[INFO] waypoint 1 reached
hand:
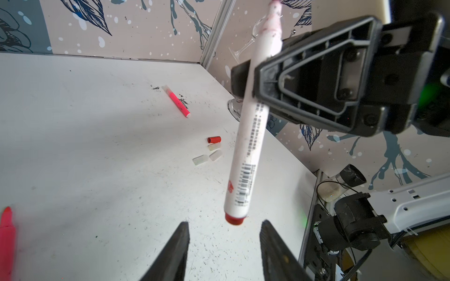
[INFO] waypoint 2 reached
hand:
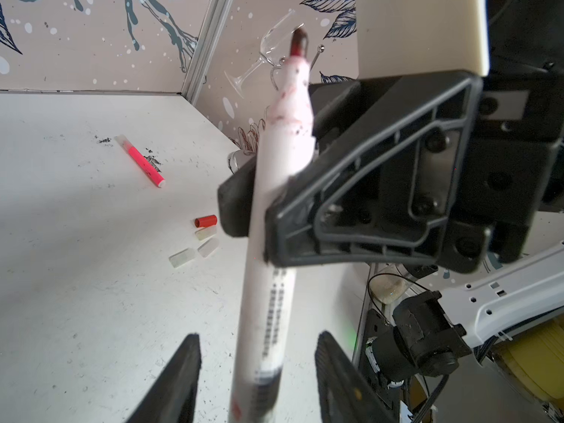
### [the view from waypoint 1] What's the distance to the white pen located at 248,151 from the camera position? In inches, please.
Roughly 3.5 inches from the viewpoint.

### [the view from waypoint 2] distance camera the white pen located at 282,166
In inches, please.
Estimated at 2.6 inches.

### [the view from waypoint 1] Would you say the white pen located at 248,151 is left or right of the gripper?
I'm going with right.

